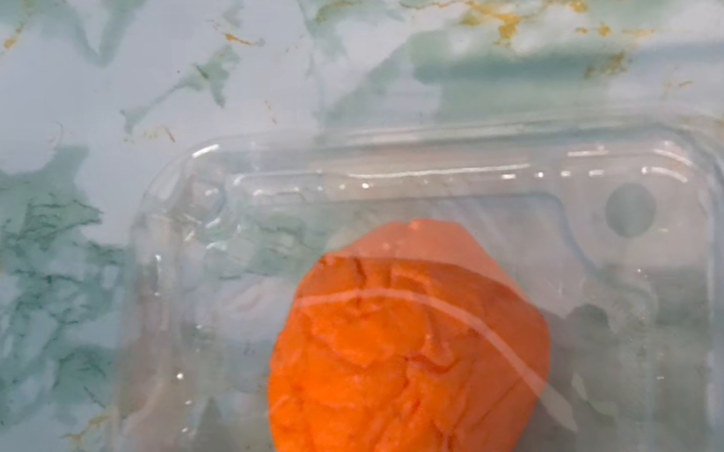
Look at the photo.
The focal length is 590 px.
Input: Estimate how far from the lens the point at (x=239, y=29) is. Roughly is fine. Don't use digits.
Output: Two hundred forty-three millimetres
Input: Estimate how far from the lens the point at (x=592, y=116) is. Roughly is fine. Don't use digits.
Output: One hundred seventy-five millimetres
Input: Estimate how far from the lens the point at (x=189, y=415) is. Roughly is fine. Don't use digits.
Output: Two hundred thirteen millimetres
